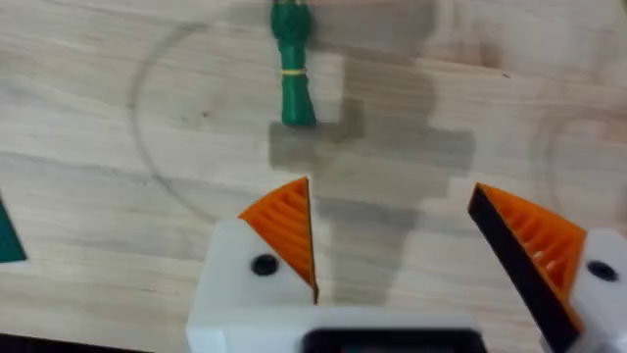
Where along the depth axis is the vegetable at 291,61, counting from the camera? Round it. roughly 0.29 m
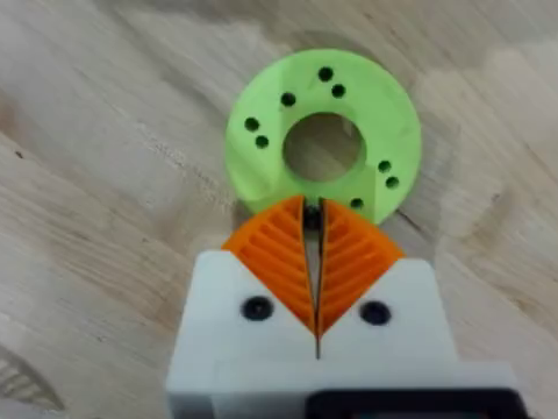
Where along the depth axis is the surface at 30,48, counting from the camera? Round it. roughly 0.20 m
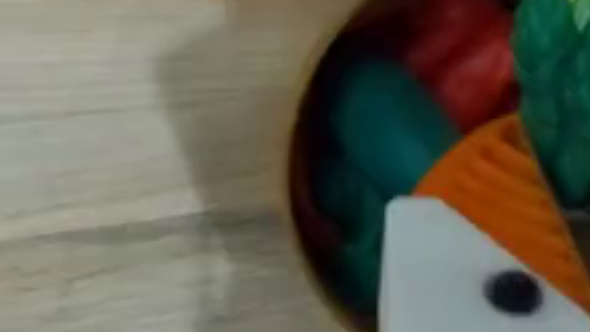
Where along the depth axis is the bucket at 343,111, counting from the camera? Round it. roughly 0.22 m
